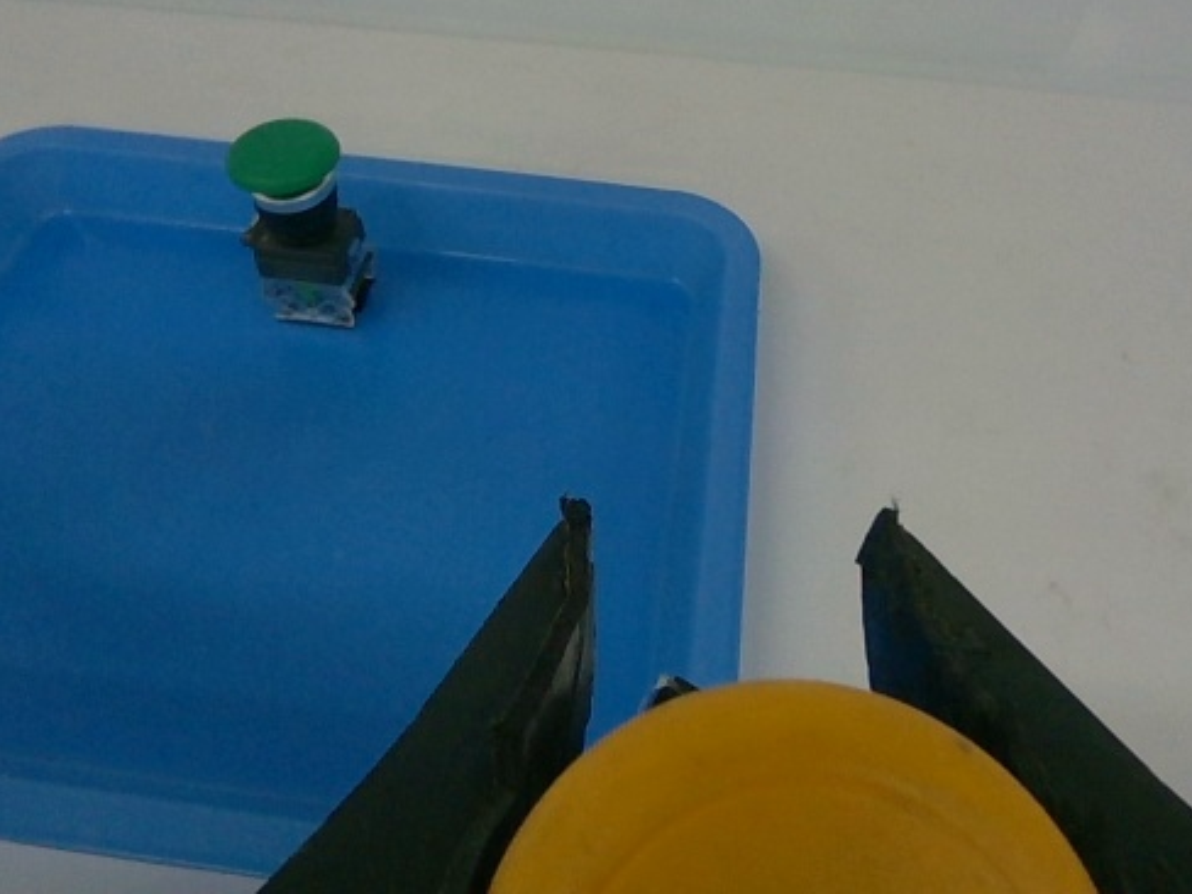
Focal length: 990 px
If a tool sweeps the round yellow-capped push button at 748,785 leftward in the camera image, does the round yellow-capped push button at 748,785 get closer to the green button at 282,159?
Yes
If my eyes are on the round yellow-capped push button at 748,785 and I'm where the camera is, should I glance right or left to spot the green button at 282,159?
Left
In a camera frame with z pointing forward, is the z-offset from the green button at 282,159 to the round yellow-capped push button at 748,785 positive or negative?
Negative
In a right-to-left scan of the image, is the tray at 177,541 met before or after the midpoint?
After
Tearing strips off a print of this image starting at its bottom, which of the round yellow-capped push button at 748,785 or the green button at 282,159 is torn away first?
The round yellow-capped push button
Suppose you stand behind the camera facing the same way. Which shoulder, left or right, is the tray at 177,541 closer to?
Left
